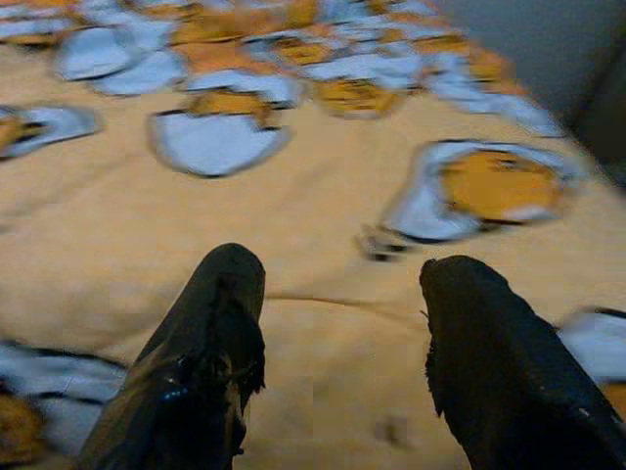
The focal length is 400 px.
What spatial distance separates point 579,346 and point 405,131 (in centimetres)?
27.7

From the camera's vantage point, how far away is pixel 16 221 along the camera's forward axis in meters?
0.306

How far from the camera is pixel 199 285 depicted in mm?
81

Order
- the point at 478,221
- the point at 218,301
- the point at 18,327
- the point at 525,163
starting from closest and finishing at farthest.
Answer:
the point at 218,301
the point at 18,327
the point at 478,221
the point at 525,163

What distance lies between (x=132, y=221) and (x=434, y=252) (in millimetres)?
244

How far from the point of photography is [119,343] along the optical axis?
280 millimetres

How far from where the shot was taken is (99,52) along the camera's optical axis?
1.756ft

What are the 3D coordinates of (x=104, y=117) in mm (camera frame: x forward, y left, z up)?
(418, 217, 121)

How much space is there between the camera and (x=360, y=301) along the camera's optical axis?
0.298m

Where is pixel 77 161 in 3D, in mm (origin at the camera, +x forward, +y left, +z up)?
(360, 211, 65)

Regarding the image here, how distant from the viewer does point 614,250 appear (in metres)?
0.348

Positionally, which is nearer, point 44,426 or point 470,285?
point 470,285

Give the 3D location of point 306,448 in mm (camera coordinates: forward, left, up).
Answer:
(287, 3, -156)

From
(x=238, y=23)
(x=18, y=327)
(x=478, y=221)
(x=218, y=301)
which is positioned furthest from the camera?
(x=238, y=23)

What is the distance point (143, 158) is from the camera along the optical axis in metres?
0.375

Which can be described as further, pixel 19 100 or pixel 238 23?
pixel 238 23

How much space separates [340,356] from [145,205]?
7.89 inches

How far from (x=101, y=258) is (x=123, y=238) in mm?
22

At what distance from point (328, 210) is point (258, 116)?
0.172 metres

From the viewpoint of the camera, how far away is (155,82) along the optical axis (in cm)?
48.8

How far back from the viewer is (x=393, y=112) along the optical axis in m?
0.500

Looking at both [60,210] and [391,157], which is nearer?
[60,210]

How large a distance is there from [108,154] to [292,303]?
0.758 ft
